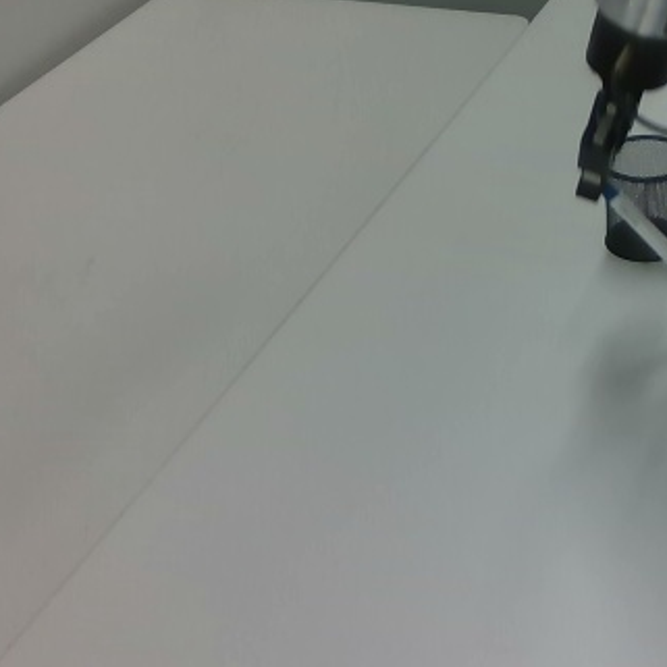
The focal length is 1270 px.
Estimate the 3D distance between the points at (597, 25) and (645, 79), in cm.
5.7
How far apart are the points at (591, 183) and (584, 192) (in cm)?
1.1
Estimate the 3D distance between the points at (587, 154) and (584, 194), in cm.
6.8
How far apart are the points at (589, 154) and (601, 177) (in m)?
0.058
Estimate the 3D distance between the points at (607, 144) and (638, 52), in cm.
7.6
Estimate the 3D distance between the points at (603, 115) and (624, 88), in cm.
2.8
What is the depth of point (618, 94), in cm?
100.8
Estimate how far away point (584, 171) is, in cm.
108.1
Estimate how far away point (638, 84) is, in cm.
100.2
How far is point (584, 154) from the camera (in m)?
1.036
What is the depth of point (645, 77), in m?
0.997
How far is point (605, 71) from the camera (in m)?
1.002
